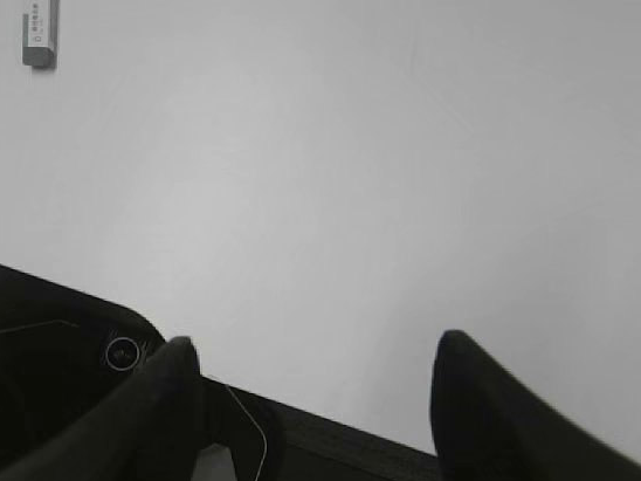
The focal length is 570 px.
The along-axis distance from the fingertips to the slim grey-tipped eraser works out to 10.7 in.
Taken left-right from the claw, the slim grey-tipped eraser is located 6.1 in left.
